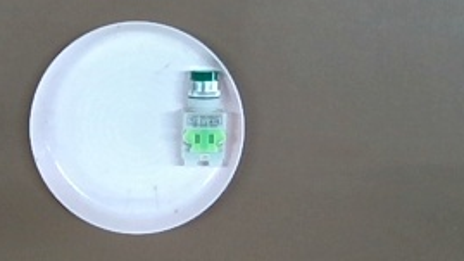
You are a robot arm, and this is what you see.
<question>Teleop here, how wide is the white plate so I can set the jaws?
A) 19 centimeters
B) 10 centimeters</question>
<answer>A</answer>
<question>depth from camera for the white plate
A) 59 centimeters
B) 103 centimeters</question>
<answer>A</answer>
